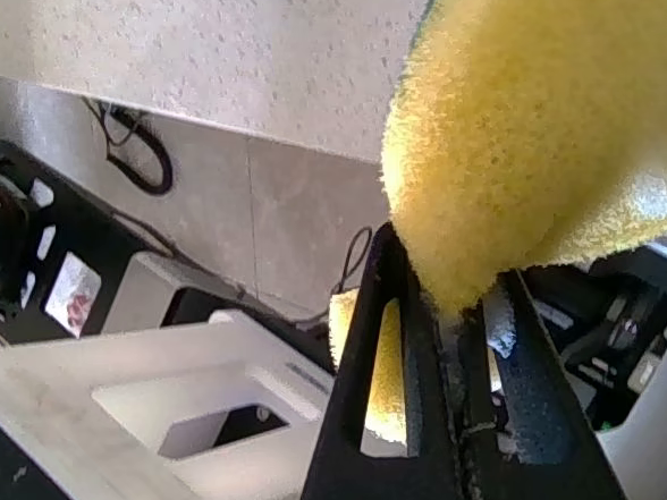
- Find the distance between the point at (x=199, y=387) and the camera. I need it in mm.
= 436
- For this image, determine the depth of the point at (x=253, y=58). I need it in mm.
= 418
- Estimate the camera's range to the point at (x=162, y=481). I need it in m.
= 0.311
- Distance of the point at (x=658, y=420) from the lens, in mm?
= 1018
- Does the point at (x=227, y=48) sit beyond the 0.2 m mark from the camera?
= yes
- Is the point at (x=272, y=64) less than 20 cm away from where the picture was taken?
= no
